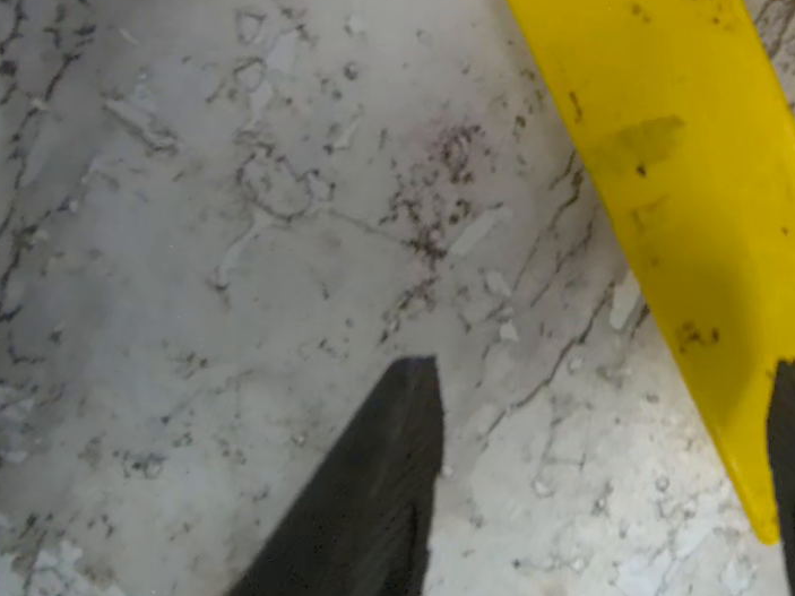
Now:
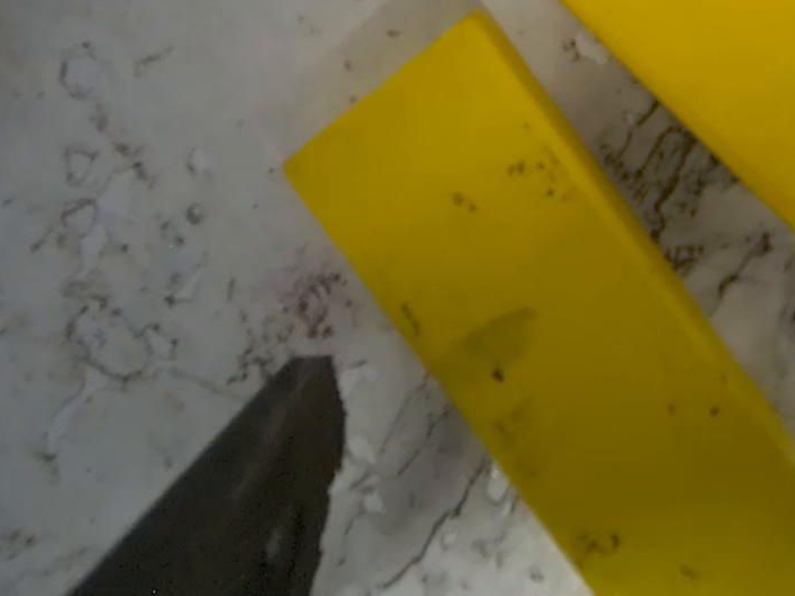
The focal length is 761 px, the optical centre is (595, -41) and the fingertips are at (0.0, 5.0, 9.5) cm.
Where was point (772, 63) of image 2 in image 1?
out of view
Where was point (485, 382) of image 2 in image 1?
[629, 174]
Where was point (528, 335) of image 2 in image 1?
[673, 140]
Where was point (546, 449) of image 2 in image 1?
[670, 243]
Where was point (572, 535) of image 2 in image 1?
[678, 325]
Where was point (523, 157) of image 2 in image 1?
out of view
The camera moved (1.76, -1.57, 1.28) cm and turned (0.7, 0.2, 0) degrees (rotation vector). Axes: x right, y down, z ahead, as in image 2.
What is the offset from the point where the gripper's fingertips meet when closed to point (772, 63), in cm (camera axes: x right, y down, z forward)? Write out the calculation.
In image 1: out of view, so can't triangulate
Depth ≈ 9.3 cm
Right of the camera = (x - centre x) · depth / focal length = (772 - 595) · 9.3 / 761 = 2.2 cm
Down from the camera = (y - centre y) · depth / focal length = (63 - (-41)) · 9.3 / 761 = 1.3 cm
From the fingertips = (right, down, depth) - fingertips = (2.2, 1.3, 9.3) - (0.0, 5.0, 9.5) = (2.2, -3.7, -0.2) cm
Between the fingers? no
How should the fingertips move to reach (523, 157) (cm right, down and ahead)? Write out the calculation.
In image 1: out of view, so can't triangulate
Depth ≈ 9.5 cm
Right of the camera ≈ -0.9 cm
Down from the camera ≈ 2.3 cm
From the fingertips = (right, down, depth) - fingertips = (-0.9, 2.3, 9.5) - (0.0, 5.0, 9.5) = (-0.9, -2.7, 0.0) cm
Between the fingers? no
